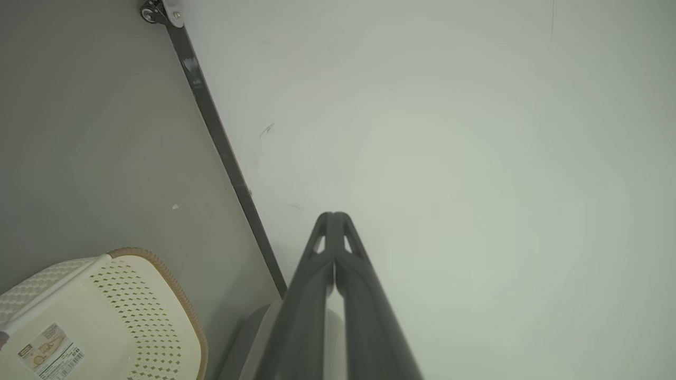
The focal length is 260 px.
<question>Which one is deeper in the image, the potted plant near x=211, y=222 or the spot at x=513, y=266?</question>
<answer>no potted plant visible</answer>
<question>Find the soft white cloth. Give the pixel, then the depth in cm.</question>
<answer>no soft white cloth in this image</answer>
